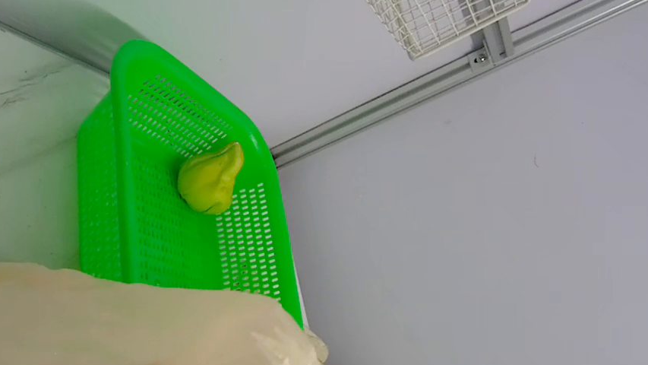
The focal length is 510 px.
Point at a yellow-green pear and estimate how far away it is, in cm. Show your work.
Pixel: (210, 179)
Opposite edges: (182, 166), (235, 182)
Span in pixels = √((235 − 182)² + (182 − 166)²) = 55 px
Physical span ≈ 6.4 cm
Depth = focal length × physical span ÷ span in pixels = 510 × 6.4 ÷ 55 = 59.3 cm
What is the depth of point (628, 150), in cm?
69.1
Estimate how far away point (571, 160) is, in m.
0.72
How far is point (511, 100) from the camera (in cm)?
76.5
